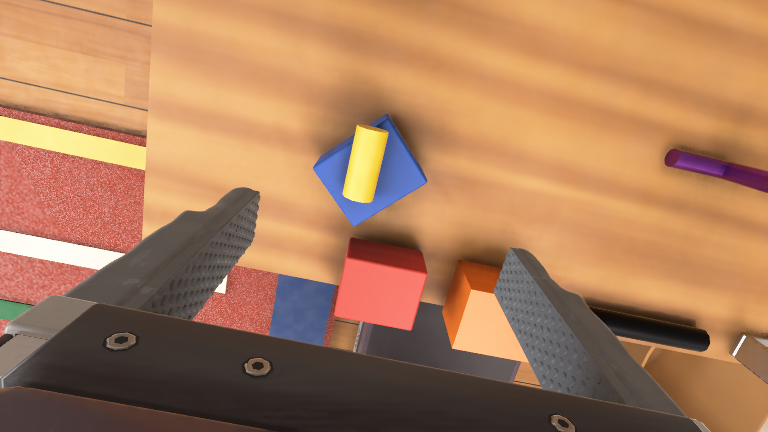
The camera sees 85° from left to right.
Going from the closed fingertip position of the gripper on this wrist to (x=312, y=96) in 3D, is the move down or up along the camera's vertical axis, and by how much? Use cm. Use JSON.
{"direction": "up", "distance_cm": 9.8}

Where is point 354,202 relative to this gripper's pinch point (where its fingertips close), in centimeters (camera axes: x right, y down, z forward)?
(-1.9, -2.2, 9.6)

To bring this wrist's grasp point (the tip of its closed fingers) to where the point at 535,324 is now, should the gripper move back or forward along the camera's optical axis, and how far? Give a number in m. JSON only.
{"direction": "back", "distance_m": 0.038}

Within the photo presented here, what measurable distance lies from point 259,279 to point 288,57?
3.213ft

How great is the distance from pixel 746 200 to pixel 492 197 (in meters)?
0.200

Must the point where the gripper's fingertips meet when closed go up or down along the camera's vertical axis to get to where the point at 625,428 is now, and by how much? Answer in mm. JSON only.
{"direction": "down", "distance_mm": 24}

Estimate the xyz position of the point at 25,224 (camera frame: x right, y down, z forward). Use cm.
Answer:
(-96.0, 2.3, 111.8)

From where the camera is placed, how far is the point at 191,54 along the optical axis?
0.287 m

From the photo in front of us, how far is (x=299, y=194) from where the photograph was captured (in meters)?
0.320

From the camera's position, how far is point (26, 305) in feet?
3.896

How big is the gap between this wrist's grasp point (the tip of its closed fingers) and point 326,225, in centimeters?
15.0

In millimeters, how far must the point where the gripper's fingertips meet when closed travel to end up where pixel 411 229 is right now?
147

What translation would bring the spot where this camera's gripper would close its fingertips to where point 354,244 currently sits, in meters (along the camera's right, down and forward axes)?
(-0.022, 0.009, 0.133)

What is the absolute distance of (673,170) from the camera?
318mm

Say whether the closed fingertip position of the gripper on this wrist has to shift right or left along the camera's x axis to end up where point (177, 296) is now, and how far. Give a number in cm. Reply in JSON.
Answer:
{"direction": "left", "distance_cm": 5.3}

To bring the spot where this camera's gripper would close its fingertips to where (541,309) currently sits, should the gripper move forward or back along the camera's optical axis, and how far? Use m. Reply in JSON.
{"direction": "back", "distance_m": 0.041}

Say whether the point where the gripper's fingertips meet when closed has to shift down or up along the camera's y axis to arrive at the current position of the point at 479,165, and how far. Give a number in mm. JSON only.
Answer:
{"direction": "up", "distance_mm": 51}

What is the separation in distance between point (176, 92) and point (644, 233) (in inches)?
14.63

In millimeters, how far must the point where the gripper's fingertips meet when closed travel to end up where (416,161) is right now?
114

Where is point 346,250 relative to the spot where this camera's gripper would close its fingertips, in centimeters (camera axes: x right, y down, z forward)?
(-2.9, 1.5, 15.1)
